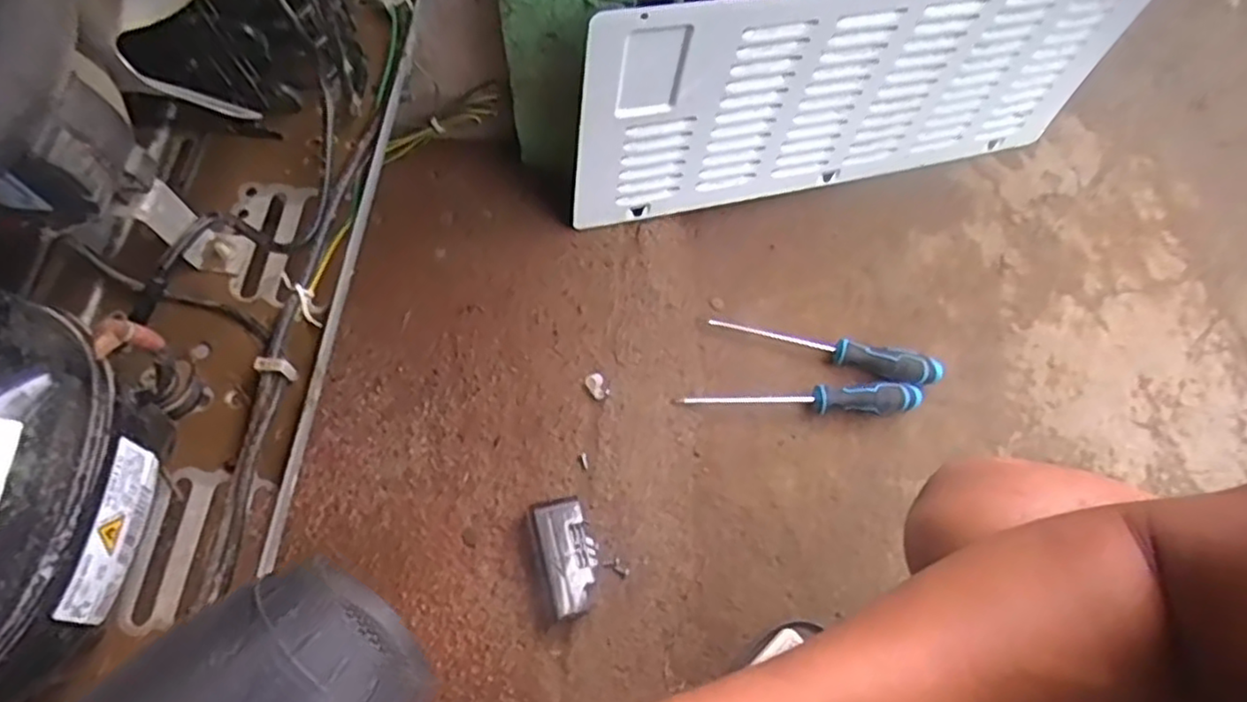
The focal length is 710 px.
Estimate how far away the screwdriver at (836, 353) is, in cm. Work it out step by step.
Edge pixels: (709, 324), (945, 368)
Actual span across the line of sight ≈ 25.4 cm
Span in pixels = √((945 - 709)² + (368 - 324)²) = 240 px
Depth = focal length × actual span / span in pixels = 710 × 25.4 / 240 = 75.1 cm
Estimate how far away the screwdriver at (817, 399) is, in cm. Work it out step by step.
Edge pixels: (678, 399), (924, 397)
Actual span across the line of sight ≈ 25.1 cm
Span in pixels = √((924 - 678)² + (399 - 397)²) = 246 px
Depth = focal length × actual span / span in pixels = 710 × 25.1 / 246 = 72.4 cm
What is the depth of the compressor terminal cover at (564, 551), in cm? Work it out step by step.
Edge pixels: (555, 500), (581, 614)
Actual span across the line of sight ≈ 10.4 cm
Span in pixels = √((581 - 555)² + (614 - 500)²) = 117 px
Depth = focal length × actual span / span in pixels = 710 × 10.4 / 117 = 63.1 cm
